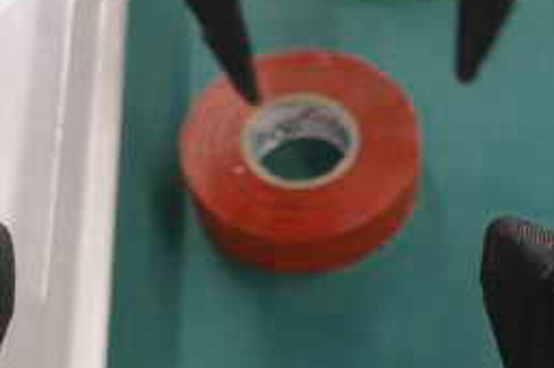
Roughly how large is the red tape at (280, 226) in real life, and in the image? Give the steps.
Physical size ~ 7.2 cm
Opposite edges: (182, 162), (418, 162)
Size in pixels = 418 - 182 = 236 px
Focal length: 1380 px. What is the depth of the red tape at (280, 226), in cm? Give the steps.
Depth = focal length * physical size / size in pixels = 1380 * 7.2 / 236 = 42.1 cm
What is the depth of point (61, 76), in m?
0.476
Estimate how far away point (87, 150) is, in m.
0.400
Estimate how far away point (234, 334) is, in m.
0.409
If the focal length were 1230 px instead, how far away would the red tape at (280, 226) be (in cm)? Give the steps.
Depth = focal length * physical size / size in pixels = 1230 * 7.2 / 236 = 37.5 cm
